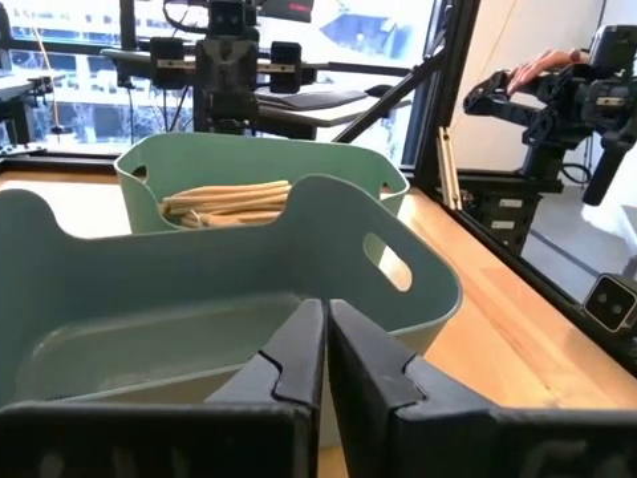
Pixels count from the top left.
Which of these is closer to the viewer: the spot at (11, 287) or the spot at (199, 379)?
the spot at (199, 379)
how far away is the spot at (417, 380) from the camera in this shot
In meters, please. No need to be exact.
0.07 meters
How far is the spot at (522, 177) from me, looking through this camera in meters? No need to be exact.
0.88 meters
Please report the distance between the lens and the spot at (321, 327). In meters, please. No need to be exact.
0.09 meters
Can you measure the spot at (321, 327) to the spot at (199, 379) in meters? No need to be exact.
0.10 meters
Compare the depth of the spot at (339, 329) and the spot at (388, 55); which is closer to the camera?
the spot at (339, 329)
what's the real distance the spot at (339, 329) to the spot at (11, 287)
In meters, please. No need to be exact.
0.27 meters
how far is it the spot at (522, 177) to the spot at (417, 380)
In meters, please. No need to be exact.
0.91 meters
